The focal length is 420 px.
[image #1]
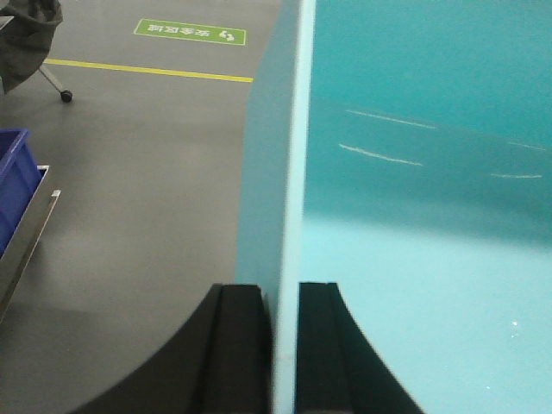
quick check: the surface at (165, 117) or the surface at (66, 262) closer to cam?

the surface at (66, 262)

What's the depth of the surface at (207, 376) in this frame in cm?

about 8 cm

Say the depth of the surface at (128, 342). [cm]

about 123 cm

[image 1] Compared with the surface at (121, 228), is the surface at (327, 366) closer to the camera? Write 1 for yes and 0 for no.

1

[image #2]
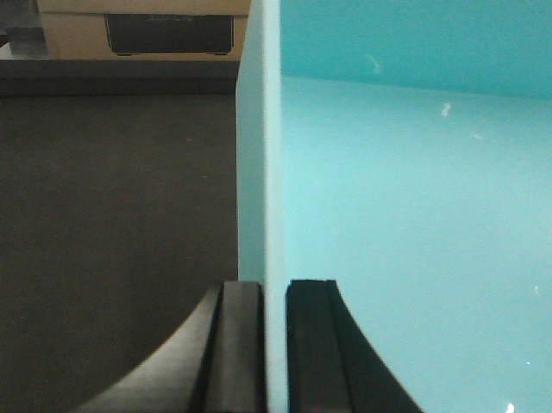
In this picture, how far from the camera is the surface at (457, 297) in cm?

about 22 cm

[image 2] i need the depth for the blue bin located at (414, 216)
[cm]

about 23 cm

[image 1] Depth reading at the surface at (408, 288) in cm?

about 23 cm

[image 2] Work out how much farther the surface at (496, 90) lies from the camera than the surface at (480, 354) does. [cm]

about 5 cm

